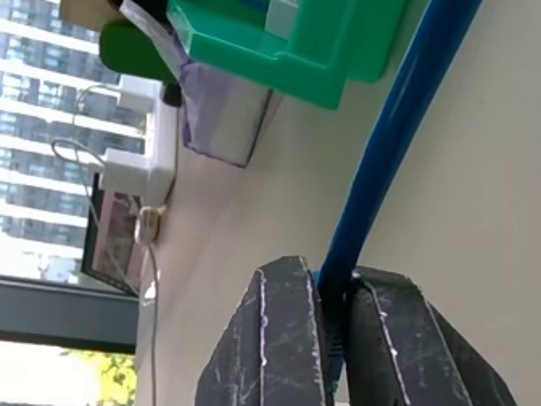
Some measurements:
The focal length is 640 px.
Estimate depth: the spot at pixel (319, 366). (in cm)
6.7 cm
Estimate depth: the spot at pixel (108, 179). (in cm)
72.1 cm
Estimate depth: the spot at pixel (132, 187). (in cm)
73.0 cm
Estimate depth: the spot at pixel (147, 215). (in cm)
76.1 cm
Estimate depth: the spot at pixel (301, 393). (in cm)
6.3 cm
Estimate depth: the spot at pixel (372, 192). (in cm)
8.0 cm
